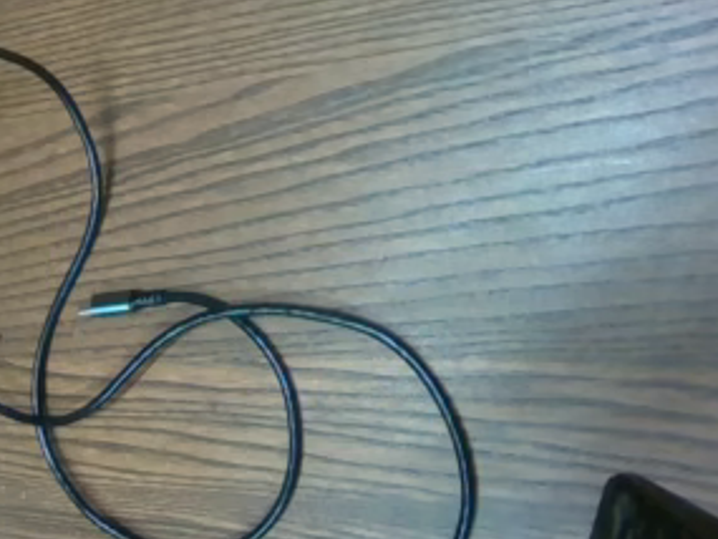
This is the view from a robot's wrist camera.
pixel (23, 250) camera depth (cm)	39
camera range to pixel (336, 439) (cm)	35
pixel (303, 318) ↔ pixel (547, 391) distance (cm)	10
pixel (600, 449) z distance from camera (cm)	32
